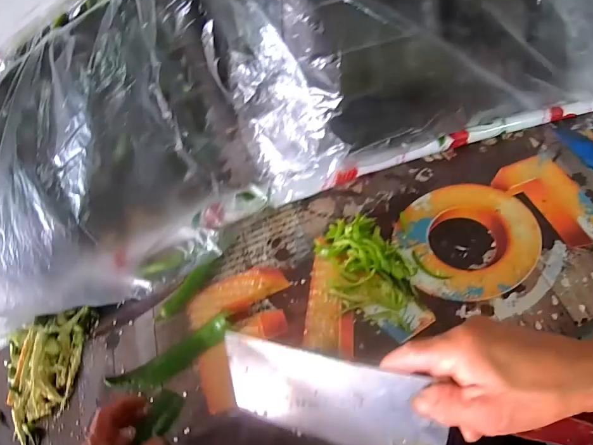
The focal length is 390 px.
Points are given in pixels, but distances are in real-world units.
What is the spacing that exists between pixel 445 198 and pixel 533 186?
0.105 metres

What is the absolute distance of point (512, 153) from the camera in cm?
41.5

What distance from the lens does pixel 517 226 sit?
0.349 meters

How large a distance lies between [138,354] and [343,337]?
229mm

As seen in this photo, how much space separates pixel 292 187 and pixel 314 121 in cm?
8.9

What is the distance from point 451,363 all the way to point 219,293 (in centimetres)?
26.9

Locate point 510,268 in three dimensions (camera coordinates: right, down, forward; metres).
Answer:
(0.198, 0.040, 0.322)

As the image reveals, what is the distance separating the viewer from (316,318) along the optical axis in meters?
0.350

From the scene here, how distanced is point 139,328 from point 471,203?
1.279 feet

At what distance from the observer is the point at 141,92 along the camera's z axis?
12.77 inches

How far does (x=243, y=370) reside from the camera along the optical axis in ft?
0.970

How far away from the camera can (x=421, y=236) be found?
374mm

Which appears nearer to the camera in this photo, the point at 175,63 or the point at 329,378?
the point at 329,378

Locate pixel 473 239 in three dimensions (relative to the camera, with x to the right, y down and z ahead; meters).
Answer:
(0.172, 0.014, 0.355)

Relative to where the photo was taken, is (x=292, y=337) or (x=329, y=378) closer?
(x=329, y=378)

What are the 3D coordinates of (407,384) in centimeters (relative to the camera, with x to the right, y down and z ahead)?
(6.9, 10.3, 22.6)

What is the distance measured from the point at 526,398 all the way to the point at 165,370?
324 mm

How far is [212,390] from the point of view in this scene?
334 mm

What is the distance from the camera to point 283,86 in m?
0.360

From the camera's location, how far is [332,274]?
373 millimetres
